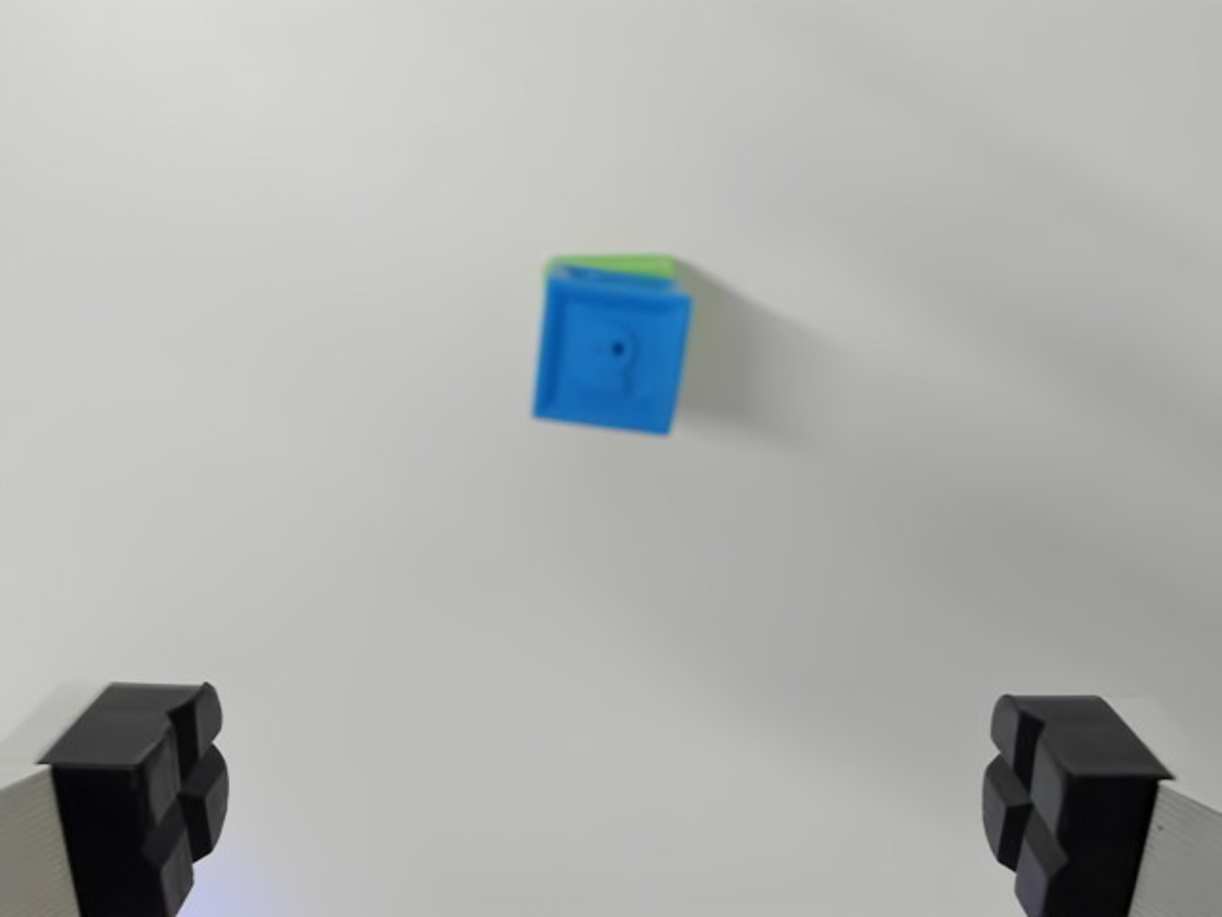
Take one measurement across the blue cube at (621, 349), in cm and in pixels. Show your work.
Actual size ≈ 5.2 cm
Edges: (544, 339), (682, 358)
Apparent size = √((682 - 544)² + (358 - 339)²) = 139 px
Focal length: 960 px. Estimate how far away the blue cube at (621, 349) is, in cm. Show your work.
Distance = focal length × actual size / apparent size = 960 × 5.2 / 139 = 35.9 cm
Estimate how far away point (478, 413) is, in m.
0.465
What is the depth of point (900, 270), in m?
0.448
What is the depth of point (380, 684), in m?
0.503
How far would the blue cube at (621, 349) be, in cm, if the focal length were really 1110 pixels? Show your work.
Distance = focal length × actual size / apparent size = 1110 × 5.2 / 139 = 41.5 cm
